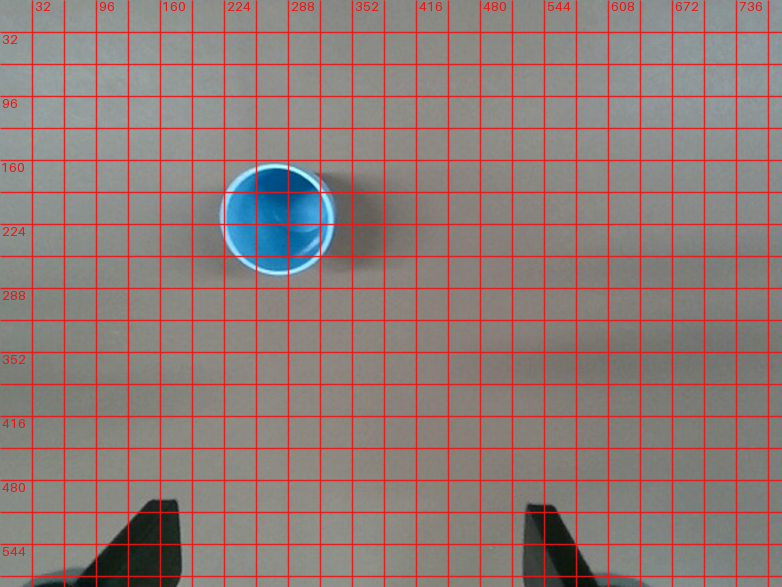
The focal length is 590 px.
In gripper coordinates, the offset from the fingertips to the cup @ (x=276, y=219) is 9 centimeters left, 9 centimeters up and 36 centimeters forward.
